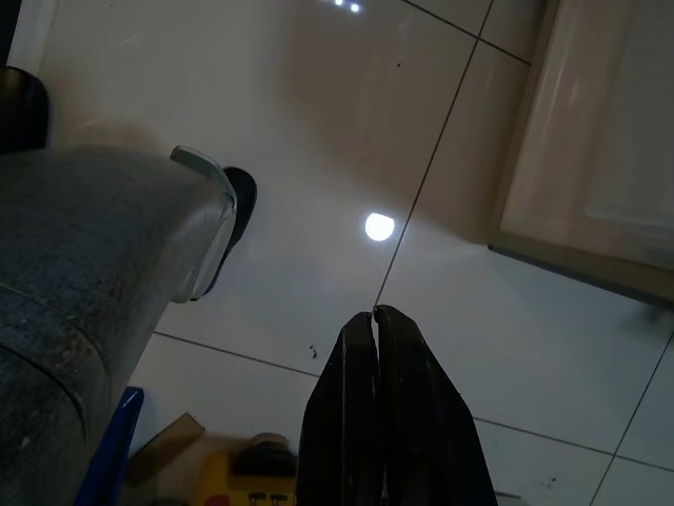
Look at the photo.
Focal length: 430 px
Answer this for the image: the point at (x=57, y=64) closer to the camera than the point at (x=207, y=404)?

yes

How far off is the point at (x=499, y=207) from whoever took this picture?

around 63.3 cm

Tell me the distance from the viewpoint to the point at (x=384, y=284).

around 68.2 cm

